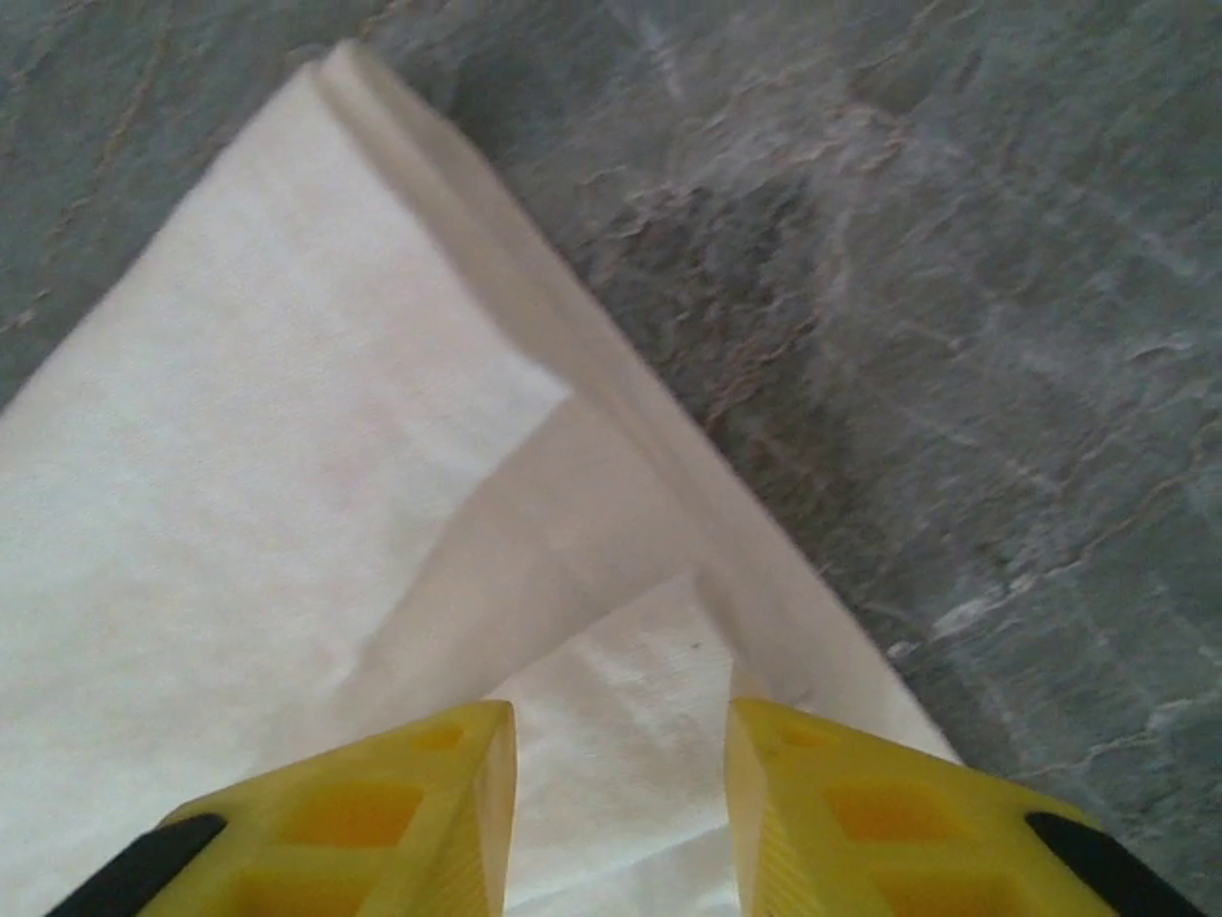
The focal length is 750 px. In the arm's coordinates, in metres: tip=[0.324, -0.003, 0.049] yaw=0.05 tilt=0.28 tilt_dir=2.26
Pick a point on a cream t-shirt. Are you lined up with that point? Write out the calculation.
Cream t-shirt: pixel (230, 421)
Going straight down, the gripper lands at: (642, 662)
Gap right in the picture: about -0.064 m
Gap up in the picture: about 0.034 m
Picture right, in the arm's axes = (cos(yaw), sin(yaw)) = (cos(0.05), sin(0.05)) = (0.999, 0.050)
Picture up, in the arm's axes = (-sin(yaw), cos(yaw)) = (-0.050, 0.999)
Move = gap right * picture right + gap up * picture up = -0.064 * (0.999, 0.050) + 0.034 * (-0.050, 0.999) = (-0.066, 0.031) m
New position = tip + move = (0.324, -0.003) + (-0.066, 0.031) = (0.258, 0.028) m
Length of the move = sqrt((-0.066)^2 + 0.031^2) = 0.073 m
Lined up (within 0.02 m)? 0.073 >= 0.02, so no
